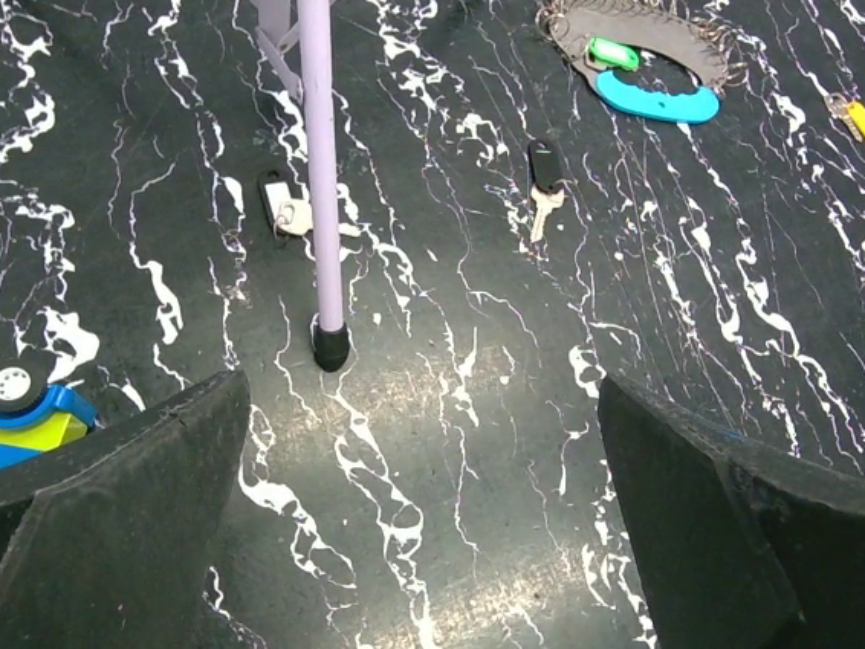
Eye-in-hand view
(1) Give the straight-line distance between the small key at (549,202) and the tool tip. Give it in m. Leave out the unit.
Solution: 0.322
